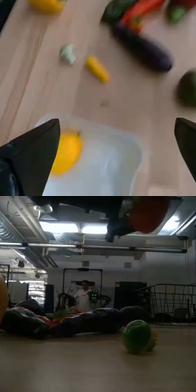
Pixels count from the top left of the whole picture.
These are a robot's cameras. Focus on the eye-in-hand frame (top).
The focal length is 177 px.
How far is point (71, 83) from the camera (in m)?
0.33
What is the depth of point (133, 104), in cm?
32.1
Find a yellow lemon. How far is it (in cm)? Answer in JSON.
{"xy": [64, 152], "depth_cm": 23.6}
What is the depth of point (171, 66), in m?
0.33
